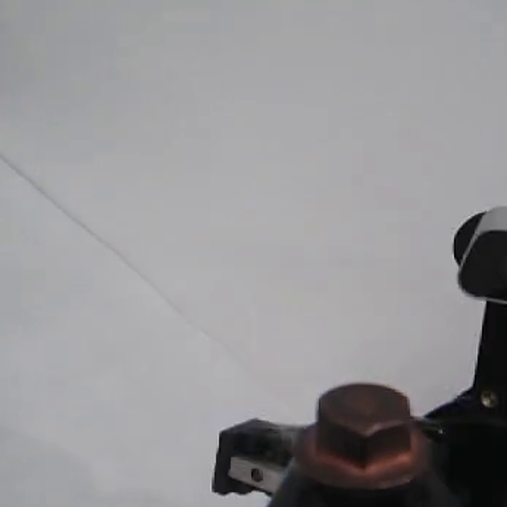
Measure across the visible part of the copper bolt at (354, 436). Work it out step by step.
True span ≈ 1.9 cm
Opposite edges: (300, 436), (423, 436)
Apparent span = 423 − 300 = 123 px
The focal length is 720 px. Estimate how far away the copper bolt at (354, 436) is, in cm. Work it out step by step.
Distance = focal length × true span / apparent span = 720 × 1.9 / 123 = 11.1 cm
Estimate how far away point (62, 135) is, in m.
0.664
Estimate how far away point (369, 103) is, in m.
0.607
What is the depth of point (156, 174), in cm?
66.0
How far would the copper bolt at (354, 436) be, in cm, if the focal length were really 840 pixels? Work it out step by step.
Distance = focal length × true span / apparent span = 840 × 1.9 / 123 = 13.0 cm
